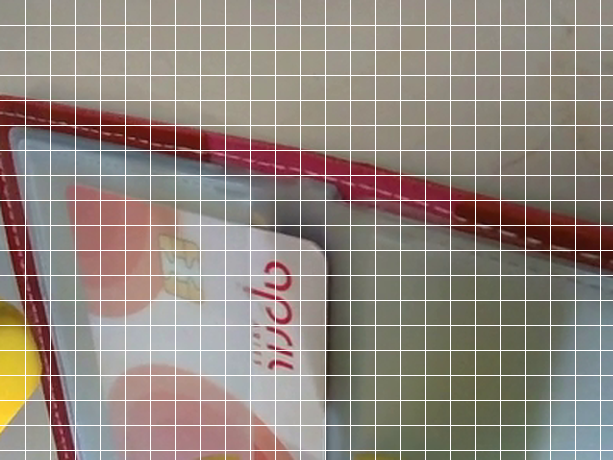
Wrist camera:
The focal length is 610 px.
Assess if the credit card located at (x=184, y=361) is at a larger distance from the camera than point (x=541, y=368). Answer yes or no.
Yes.
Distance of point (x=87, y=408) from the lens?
About 5.3 inches.
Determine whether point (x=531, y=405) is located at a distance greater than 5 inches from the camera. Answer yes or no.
No.
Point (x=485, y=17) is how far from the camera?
About 2.7 inches.
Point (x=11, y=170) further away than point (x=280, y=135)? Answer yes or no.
Yes.
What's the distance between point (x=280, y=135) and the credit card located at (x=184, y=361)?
About 1.8 inches.
